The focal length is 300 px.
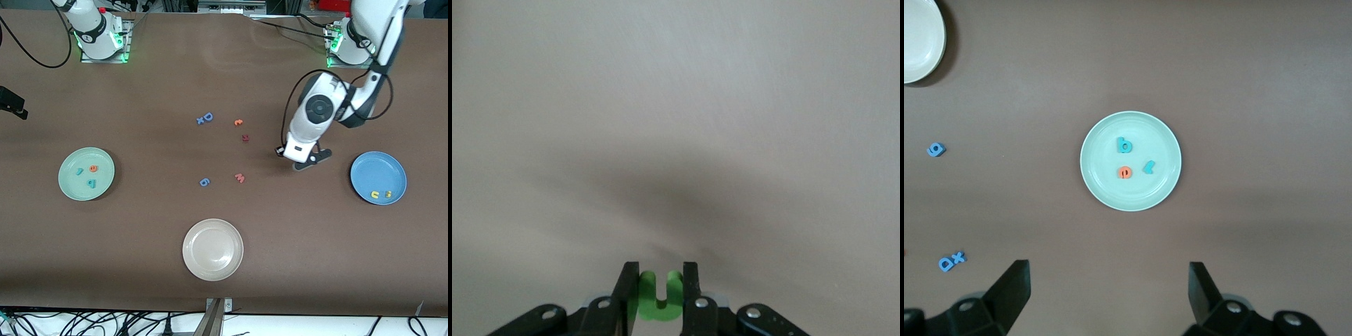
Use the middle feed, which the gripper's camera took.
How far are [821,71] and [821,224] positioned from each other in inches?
4.07

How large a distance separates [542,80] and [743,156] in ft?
0.470

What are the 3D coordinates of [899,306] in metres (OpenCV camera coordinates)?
(0.164, 0.101, 0.220)

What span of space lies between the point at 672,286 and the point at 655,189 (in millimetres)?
76

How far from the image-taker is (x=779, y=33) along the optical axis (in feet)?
0.616

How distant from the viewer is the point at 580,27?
7.58 inches

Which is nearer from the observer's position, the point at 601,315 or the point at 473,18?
the point at 601,315

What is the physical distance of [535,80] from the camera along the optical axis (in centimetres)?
20.0

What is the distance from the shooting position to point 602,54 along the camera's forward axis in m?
0.195

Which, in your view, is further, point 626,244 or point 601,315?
point 626,244

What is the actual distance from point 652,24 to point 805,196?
0.501 feet

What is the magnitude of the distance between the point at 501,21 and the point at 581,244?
0.159 metres

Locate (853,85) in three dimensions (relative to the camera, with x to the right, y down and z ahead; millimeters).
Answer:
(114, -54, 192)

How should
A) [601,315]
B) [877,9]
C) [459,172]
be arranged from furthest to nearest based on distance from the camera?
[459,172] → [877,9] → [601,315]

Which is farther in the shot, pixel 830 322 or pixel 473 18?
pixel 830 322

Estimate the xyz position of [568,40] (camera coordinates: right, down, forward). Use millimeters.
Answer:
(-69, -82, 194)

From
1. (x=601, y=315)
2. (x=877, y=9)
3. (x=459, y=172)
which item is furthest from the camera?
(x=459, y=172)

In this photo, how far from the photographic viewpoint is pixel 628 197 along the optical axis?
0.213 m

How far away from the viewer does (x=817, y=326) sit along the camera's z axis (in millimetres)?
227

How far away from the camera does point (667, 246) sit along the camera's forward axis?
0.219 m

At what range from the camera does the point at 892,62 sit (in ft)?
0.617

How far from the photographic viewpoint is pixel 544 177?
0.213 m

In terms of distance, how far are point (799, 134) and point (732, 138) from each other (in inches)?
1.71
